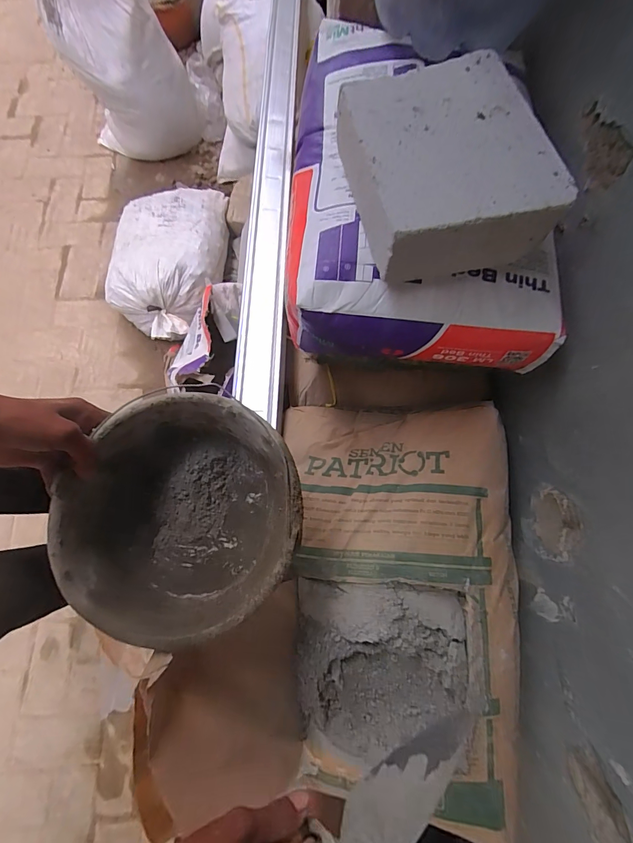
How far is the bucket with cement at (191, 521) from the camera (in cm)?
42.7
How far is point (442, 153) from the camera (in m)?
0.39
